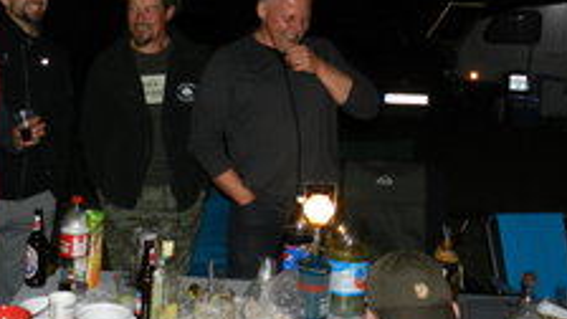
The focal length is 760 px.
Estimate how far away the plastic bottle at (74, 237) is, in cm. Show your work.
Opposite edges: (75, 195), (75, 291)
Real span ~ 32.6 cm
Span in pixels = 291 - 195 = 96 px
Distance from the camera = focal length * real span / span in pixels = 760 * 32.6 / 96 = 258.1 cm
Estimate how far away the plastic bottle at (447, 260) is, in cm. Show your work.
Opposite edges: (441, 229), (461, 291)
Real span ~ 21.9 cm
Span in pixels = sqrt((461 - 441)**2 + (291 - 229)**2) = 65 px
Distance from the camera = focal length * real span / span in pixels = 760 * 21.9 / 65 = 256.1 cm
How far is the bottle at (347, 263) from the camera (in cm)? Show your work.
Opposite edges: (344, 222), (352, 316)
Real span ~ 30.4 cm
Span in pixels = sqrt((352 - 344)**2 + (316 - 222)**2) = 94 px
Distance from the camera = focal length * real span / span in pixels = 760 * 30.4 / 94 = 245.8 cm
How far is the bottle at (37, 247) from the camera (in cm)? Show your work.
Opposite edges: (41, 208), (35, 288)
Real span ~ 27.5 cm
Span in pixels = sqrt((41 - 35)**2 + (288 - 208)**2) = 80 px
Distance from the camera = focal length * real span / span in pixels = 760 * 27.5 / 80 = 261.2 cm
